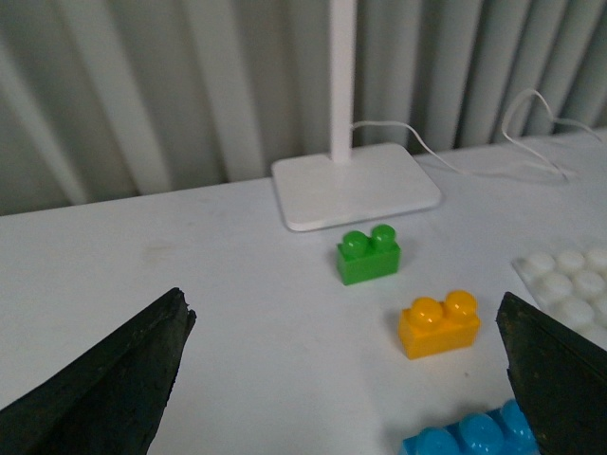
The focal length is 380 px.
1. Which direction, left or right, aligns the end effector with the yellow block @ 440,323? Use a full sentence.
To bring the tool in line with the yellow block @ 440,323, nudge it right.
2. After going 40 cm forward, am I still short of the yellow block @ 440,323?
No
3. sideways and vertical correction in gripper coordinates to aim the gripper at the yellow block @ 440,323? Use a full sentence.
To line the gripper up with the yellow block @ 440,323 in its own frame, it should move 11.0 cm right and 16.7 cm down.
